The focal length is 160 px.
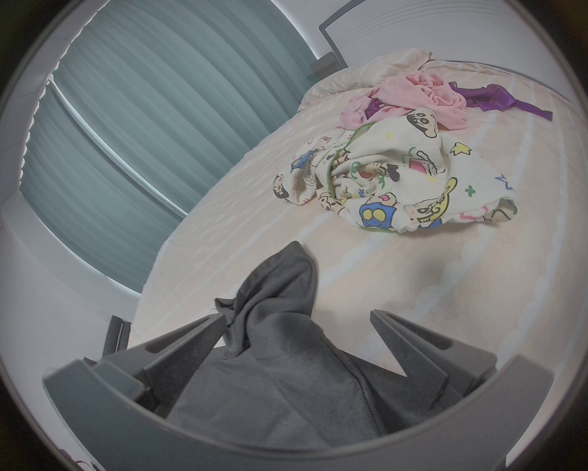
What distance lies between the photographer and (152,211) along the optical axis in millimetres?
1185

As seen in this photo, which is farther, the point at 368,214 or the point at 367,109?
the point at 367,109

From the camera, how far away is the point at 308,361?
0.094 metres

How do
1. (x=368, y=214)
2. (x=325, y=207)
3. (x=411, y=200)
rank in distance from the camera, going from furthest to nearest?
(x=325, y=207), (x=368, y=214), (x=411, y=200)

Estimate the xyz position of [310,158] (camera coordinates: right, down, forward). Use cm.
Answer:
(2.5, -11.1, 21.3)

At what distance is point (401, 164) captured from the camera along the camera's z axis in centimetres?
14.4

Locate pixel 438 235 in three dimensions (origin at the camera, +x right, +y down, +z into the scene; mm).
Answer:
(134, -1, 115)

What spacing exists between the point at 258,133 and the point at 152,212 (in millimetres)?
1224

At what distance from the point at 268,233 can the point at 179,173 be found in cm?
136.0

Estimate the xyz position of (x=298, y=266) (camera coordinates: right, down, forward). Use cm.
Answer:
(0.5, 3.3, 17.1)

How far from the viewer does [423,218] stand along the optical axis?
3.78 inches

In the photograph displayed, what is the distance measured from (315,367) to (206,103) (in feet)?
4.940

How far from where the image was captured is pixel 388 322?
0.231 ft

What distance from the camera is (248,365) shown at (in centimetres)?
14.0

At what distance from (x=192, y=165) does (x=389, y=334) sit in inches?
60.01

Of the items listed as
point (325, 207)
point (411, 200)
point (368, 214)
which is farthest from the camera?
point (325, 207)

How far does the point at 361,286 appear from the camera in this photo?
136 millimetres

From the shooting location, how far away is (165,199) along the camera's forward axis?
46.21 inches

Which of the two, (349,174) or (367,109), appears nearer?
(349,174)

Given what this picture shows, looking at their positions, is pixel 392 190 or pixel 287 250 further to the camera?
pixel 287 250

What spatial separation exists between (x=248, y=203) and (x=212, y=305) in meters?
0.261

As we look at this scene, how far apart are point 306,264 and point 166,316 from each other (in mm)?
460

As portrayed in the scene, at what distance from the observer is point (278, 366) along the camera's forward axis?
10.4 centimetres
